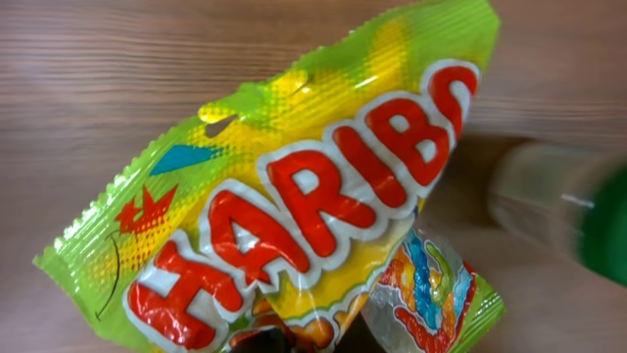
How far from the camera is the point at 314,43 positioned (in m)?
0.18

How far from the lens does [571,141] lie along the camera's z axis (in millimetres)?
239

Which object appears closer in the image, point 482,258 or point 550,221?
point 550,221

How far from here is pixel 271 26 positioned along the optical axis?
0.580 feet

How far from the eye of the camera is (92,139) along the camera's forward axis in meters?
0.17

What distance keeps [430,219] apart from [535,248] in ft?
0.34

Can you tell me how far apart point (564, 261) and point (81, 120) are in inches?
14.35

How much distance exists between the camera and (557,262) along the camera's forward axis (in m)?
0.26

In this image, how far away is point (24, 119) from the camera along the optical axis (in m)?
0.16

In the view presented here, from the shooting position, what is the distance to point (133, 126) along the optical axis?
174 mm

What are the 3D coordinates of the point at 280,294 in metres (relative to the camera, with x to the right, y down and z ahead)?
(-0.008, 0.027, 0.073)

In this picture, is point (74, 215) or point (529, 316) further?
point (529, 316)

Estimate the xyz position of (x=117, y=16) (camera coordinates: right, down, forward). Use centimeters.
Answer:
(-10.1, -8.2, 16.1)

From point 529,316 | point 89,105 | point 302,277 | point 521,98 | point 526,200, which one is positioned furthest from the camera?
point 529,316

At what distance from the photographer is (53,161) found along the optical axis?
170mm

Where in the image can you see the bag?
(293, 196)

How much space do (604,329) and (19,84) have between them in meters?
0.48

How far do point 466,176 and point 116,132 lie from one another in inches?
8.85
